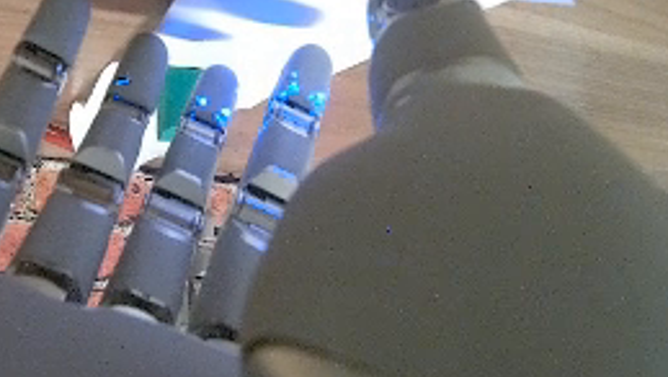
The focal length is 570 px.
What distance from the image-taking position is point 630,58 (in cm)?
23.8

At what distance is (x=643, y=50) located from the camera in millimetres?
228

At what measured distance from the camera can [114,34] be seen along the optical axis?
19.1cm

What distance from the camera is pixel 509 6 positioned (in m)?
0.182
